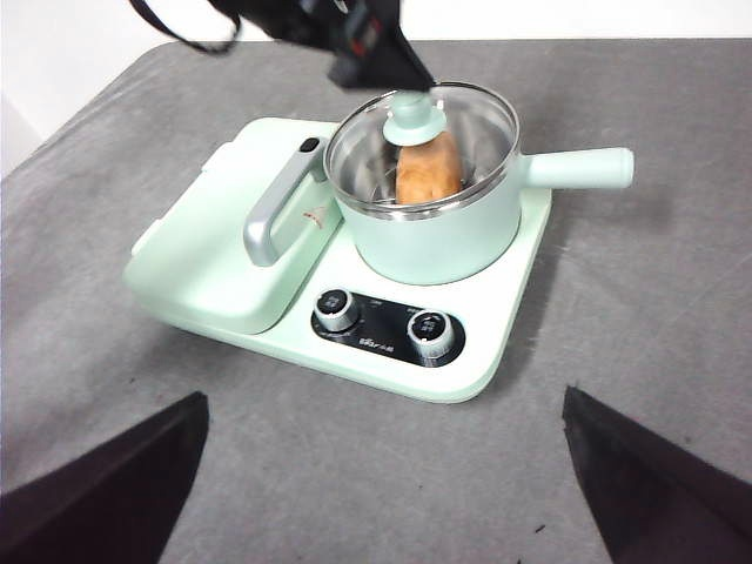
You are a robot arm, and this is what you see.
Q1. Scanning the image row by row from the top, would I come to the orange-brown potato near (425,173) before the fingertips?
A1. yes

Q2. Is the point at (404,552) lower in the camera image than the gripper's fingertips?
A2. yes

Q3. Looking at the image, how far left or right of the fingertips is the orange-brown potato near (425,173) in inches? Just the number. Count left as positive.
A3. -1.2

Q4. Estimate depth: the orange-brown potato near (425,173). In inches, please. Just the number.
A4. 16.1

